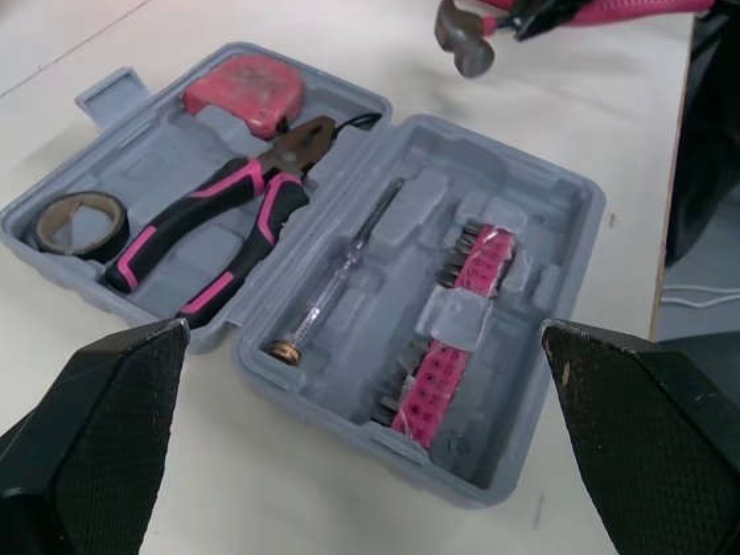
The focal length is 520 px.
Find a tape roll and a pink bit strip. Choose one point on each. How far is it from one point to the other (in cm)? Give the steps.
Tape roll: pixel (54, 237), depth ≈ 24.3 cm
Pink bit strip: pixel (439, 375), depth ≈ 21.3 cm
Offset across the image ≈ 18.3 cm
Depth offset = 24.3 − 21.3 = 3.0 cm
Straight-line distance = √(offset across the image² + depth offset²) = √(18.3² + 3.0²) = 18.5 cm
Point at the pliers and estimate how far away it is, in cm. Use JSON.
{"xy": [274, 175], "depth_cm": 27.6}
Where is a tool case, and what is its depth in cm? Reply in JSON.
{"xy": [153, 151], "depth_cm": 28.5}
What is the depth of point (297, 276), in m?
0.234
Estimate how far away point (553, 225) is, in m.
0.281
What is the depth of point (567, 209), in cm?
29.0
